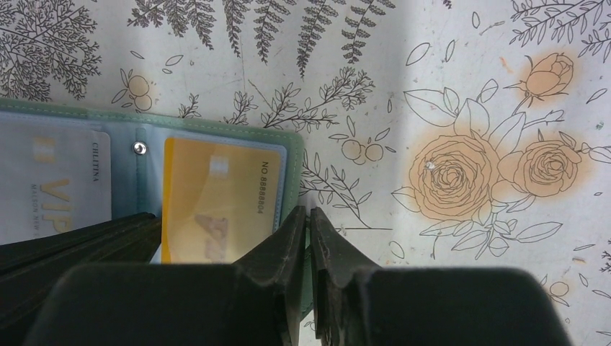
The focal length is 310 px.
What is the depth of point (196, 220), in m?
0.148
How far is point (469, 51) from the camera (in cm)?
13.1
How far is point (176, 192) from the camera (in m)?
0.146
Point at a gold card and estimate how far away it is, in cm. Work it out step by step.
Pixel: (221, 176)
Edge pixels: (162, 200), (276, 204)
Size in the image = sqrt((276 - 162)^2 + (204 - 200)^2) = 114 px
Actual size: about 5.4 cm
Distance = focal length * actual size / size in the image = 310 * 5.4 / 114 = 14.7 cm
